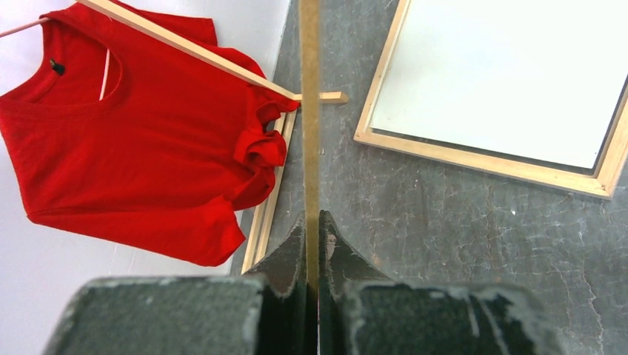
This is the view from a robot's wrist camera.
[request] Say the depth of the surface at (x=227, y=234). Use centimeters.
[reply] ~43.5 cm
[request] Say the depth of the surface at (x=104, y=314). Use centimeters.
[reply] ~3.2 cm
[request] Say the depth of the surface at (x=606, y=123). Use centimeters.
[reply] ~33.4 cm
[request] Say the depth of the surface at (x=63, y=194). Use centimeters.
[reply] ~33.2 cm
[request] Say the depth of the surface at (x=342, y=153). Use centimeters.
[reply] ~57.3 cm
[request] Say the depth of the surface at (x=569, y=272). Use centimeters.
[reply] ~33.3 cm
